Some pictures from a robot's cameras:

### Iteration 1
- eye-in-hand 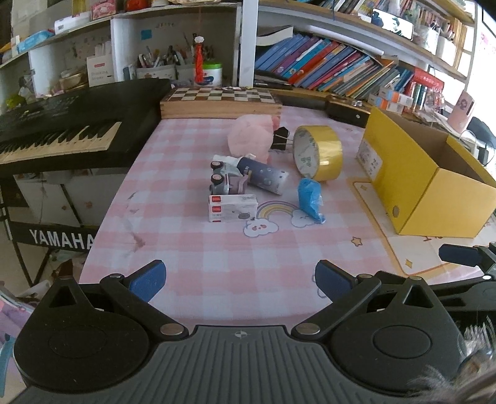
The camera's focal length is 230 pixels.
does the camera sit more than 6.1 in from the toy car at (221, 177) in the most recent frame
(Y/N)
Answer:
Y

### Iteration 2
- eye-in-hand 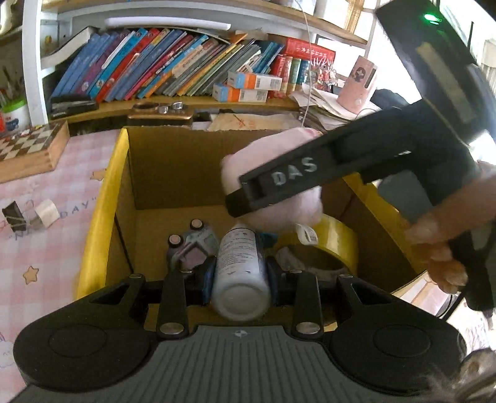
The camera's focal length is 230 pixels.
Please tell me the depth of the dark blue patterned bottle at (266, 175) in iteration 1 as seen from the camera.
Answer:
It's about 12.0 in away.

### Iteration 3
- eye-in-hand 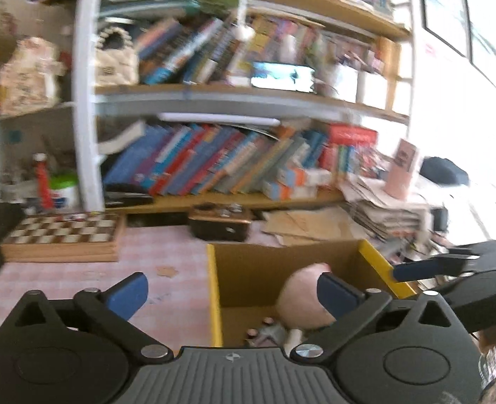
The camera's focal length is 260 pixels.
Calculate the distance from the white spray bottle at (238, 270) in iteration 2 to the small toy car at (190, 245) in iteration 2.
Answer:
About 4.3 in, straight-line.
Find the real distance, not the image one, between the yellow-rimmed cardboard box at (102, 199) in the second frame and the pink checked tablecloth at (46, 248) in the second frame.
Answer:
I get 7.0 in.
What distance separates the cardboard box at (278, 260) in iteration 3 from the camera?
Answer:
The depth is 14.1 in.
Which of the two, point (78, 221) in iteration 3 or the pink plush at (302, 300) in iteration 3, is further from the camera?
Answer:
Point (78, 221) in iteration 3, I'd say.
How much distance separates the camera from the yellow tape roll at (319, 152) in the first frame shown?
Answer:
It's 11.6 in away.
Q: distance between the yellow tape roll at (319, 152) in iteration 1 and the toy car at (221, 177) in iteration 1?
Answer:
Roughly 5.3 in.
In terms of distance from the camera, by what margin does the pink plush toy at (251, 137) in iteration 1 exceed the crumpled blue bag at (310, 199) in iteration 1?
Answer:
Just about 2.1 in.
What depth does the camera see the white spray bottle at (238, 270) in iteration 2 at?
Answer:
Somewhere near 4.4 in.
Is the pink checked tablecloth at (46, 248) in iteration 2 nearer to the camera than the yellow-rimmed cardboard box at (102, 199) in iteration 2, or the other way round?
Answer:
Closer: the yellow-rimmed cardboard box
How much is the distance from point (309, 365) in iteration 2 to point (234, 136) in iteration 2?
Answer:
approx 9.3 in
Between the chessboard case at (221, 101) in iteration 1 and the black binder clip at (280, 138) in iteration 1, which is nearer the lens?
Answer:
the black binder clip
